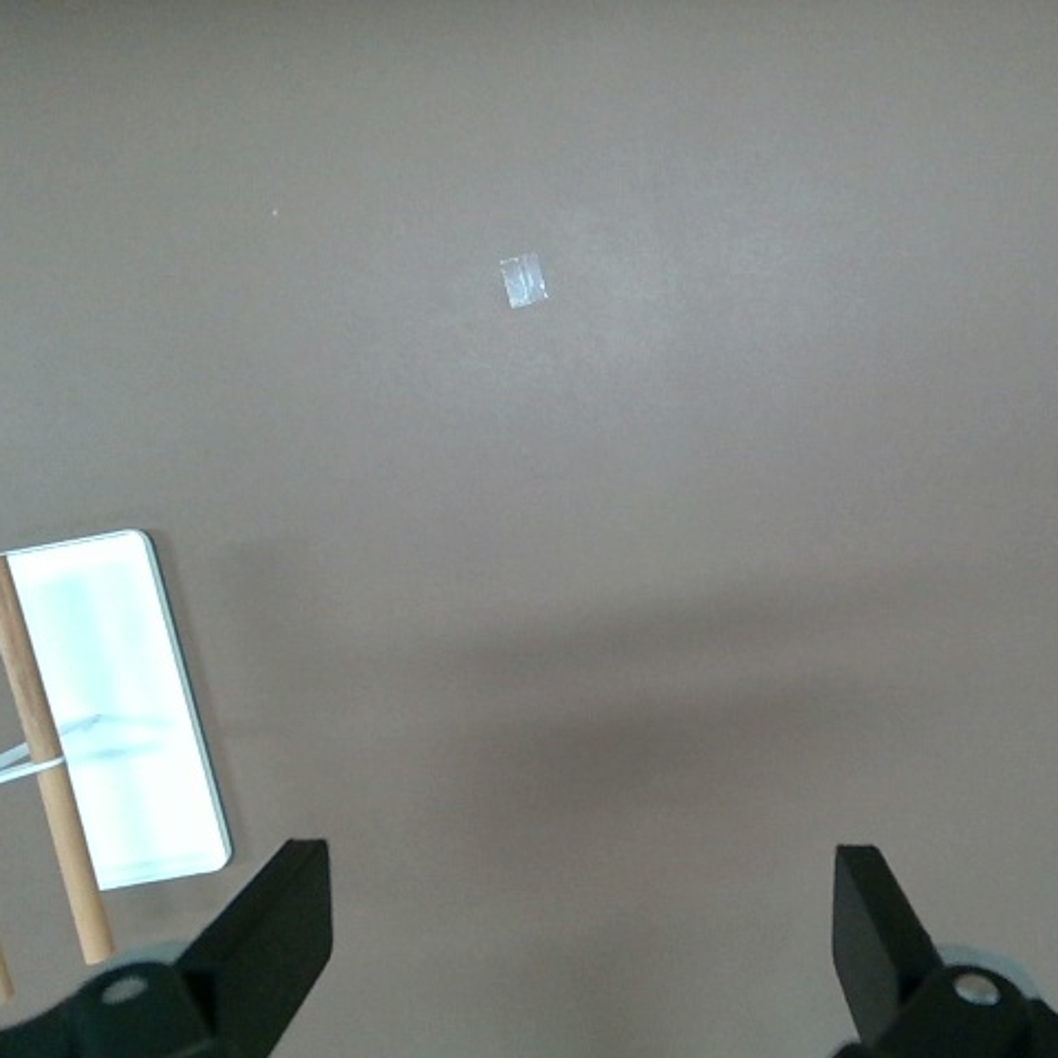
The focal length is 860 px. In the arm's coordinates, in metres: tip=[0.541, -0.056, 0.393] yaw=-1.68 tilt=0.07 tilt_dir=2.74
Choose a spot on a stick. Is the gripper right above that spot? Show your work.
Stick: pixel (65, 827)
Where the gripper would land: (636, 537)
Offset right in the image: about -0.319 m
Offset up in the image: about -0.139 m
Image right, in the arm's axes = (cos(yaw), sin(yaw)) = (cos(-1.68), sin(-1.68)) = (-0.109, -0.994)
Image up, in the arm's axes = (-sin(yaw), cos(yaw)) = (0.994, -0.109)
Move = offset right * image right + offset up * image up = -0.319 * (-0.109, -0.994) + (-0.139) * (0.994, -0.109) = (-0.103, 0.332) m
Target = tip + move = (0.541, -0.056) + (-0.103, 0.332) = (0.438, 0.276) m
Length of the move = sqrt((-0.103)^2 + 0.332^2) = 0.348 m
Lined up (within 0.02 m)? 0.348 >= 0.02, so no
